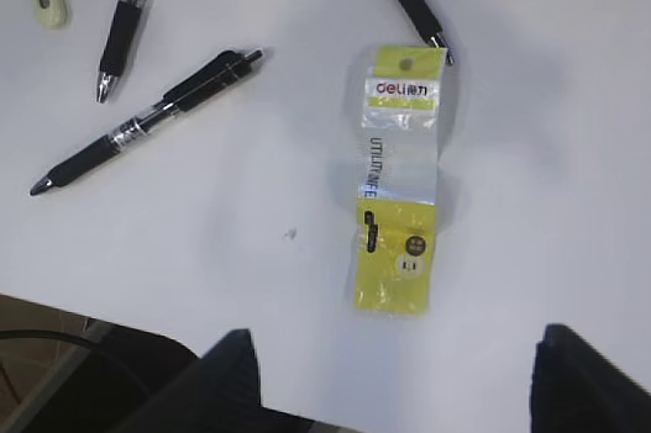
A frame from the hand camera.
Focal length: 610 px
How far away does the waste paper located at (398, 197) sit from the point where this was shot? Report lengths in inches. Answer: 11.9in
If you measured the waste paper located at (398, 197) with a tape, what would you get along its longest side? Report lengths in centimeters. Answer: 13.9cm
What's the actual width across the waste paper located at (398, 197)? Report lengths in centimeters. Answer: 3.6cm
